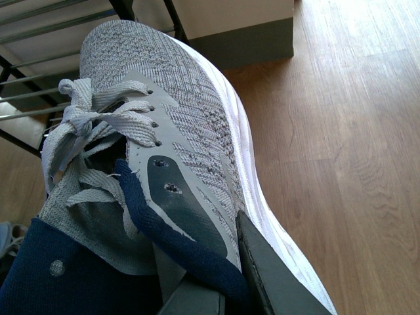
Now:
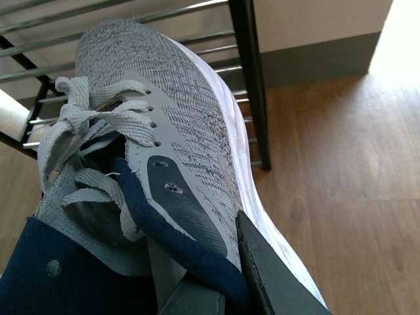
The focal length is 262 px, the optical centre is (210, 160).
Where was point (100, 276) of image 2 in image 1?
moved
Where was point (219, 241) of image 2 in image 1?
on the gripper
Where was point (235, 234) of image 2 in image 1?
on the gripper
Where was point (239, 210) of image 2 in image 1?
on the gripper
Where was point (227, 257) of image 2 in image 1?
on the gripper
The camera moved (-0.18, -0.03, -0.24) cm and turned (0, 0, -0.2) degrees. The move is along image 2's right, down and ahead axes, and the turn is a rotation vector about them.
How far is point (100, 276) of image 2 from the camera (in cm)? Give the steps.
Match in image 1: it moved, so can't triangulate
Depth by eye ≈ 10.3 cm
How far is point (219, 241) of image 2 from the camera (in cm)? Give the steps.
Match in image 1: it moves with the camera, so can't triangulate
Depth by eye ≈ 7.3 cm
